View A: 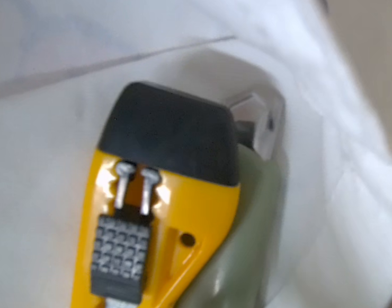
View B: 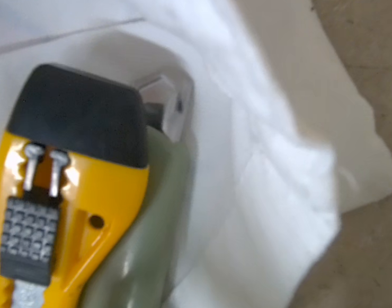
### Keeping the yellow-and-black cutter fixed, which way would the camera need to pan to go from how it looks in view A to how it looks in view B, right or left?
right

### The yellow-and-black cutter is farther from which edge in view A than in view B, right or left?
left

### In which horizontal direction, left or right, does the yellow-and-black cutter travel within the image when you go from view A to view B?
left

